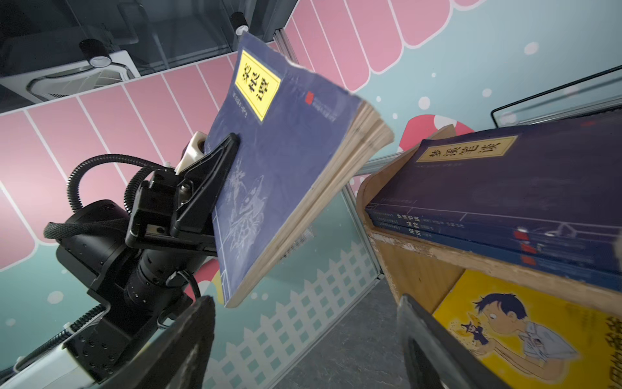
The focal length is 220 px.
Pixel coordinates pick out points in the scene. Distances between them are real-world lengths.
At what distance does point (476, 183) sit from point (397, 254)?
0.14 meters

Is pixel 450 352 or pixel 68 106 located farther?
pixel 68 106

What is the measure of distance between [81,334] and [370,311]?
2.346 ft

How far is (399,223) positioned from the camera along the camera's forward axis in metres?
0.22

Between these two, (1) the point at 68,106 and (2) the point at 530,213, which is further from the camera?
(1) the point at 68,106

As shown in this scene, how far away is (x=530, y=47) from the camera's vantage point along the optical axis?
33.0 cm

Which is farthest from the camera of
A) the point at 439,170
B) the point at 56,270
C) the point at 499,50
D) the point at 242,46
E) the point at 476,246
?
the point at 56,270

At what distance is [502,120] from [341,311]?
75.9 centimetres

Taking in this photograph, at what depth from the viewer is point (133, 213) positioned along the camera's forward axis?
18.3 cm

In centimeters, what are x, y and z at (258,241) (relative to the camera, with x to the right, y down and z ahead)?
(-2.7, 2.9, 12.3)

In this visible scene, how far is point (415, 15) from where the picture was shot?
0.44 m

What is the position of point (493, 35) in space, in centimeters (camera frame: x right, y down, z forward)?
(31.1, -23.4, 35.8)

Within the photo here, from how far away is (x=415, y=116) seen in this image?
529 millimetres

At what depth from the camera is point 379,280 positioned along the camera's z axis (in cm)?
85.8

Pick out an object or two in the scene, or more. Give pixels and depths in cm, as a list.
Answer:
- yellow book (504, 336): 24.2 cm

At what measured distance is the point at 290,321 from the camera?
2.500 ft

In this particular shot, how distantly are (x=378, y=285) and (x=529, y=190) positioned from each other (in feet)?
2.50

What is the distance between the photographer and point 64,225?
212mm
